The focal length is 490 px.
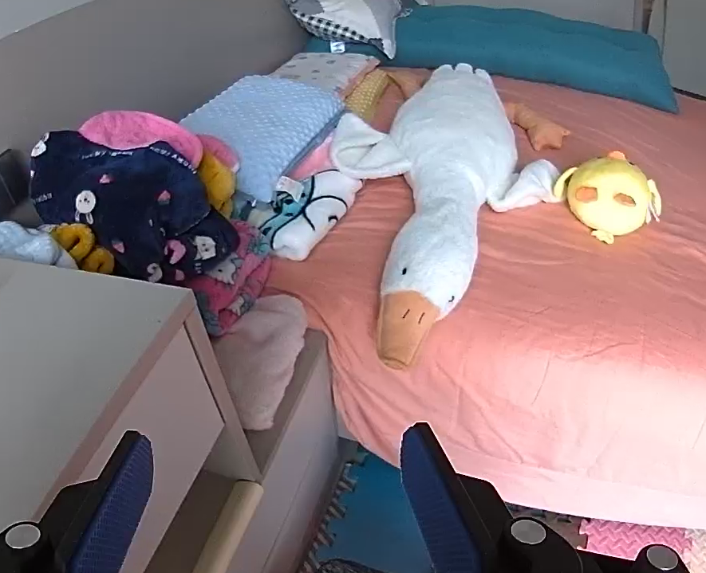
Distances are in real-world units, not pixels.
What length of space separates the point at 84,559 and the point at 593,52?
1895 millimetres

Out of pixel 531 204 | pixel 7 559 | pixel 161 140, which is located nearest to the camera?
pixel 7 559

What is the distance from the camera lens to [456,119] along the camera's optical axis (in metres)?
0.936

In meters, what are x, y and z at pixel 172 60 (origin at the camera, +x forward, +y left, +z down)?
(1.005, 0.401, -0.537)

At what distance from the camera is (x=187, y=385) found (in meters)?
0.397

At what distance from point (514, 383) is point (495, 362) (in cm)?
4.9

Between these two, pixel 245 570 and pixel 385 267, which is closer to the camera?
pixel 245 570

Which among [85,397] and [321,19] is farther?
[321,19]

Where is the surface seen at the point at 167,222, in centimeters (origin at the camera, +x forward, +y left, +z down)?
(59.1, 23.4, -8.4)

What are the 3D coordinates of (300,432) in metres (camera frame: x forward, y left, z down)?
(0.726, 0.078, 0.224)

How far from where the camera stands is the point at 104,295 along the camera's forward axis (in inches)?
15.04

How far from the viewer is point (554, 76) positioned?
152.5 cm

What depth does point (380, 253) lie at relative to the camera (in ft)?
2.748

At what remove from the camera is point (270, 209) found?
83.7cm

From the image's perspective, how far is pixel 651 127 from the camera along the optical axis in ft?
4.249

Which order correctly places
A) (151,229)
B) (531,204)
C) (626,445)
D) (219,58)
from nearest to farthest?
(151,229)
(626,445)
(531,204)
(219,58)

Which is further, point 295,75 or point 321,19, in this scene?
point 321,19

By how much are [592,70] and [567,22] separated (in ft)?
0.845

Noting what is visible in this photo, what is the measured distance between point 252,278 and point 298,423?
0.237 meters

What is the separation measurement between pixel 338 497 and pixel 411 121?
31.86 inches

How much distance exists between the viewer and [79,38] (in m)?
0.720

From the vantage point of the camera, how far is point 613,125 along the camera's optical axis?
1.288m

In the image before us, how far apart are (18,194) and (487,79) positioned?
1.058 m
